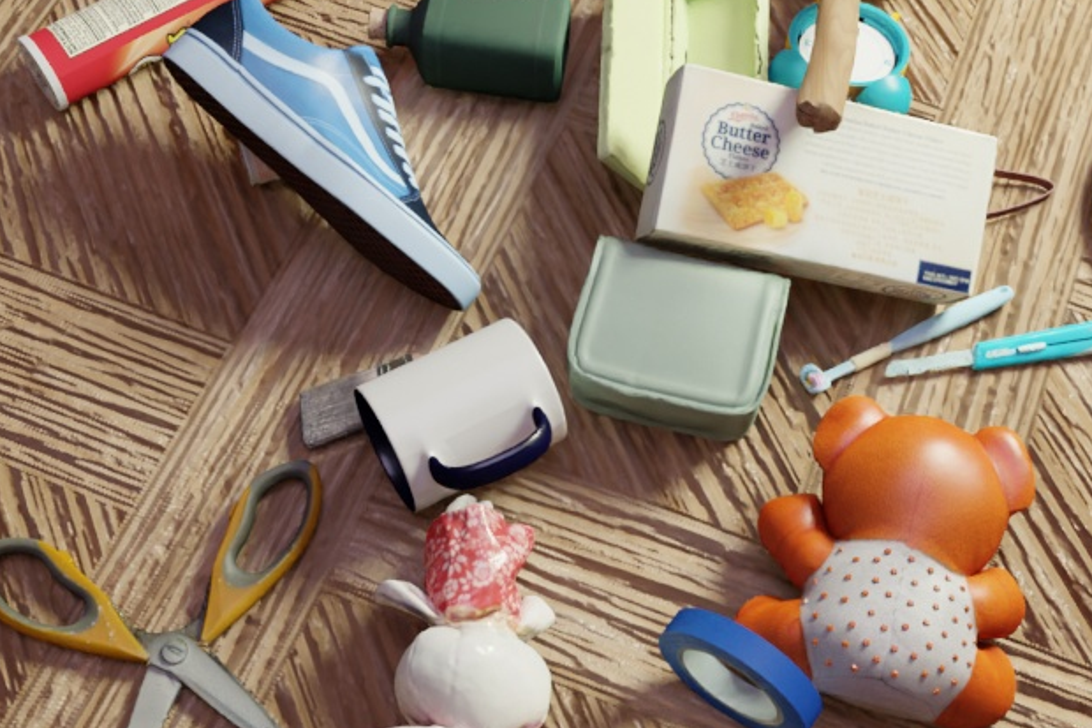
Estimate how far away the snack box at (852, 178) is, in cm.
99.7
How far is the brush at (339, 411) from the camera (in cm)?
97.5
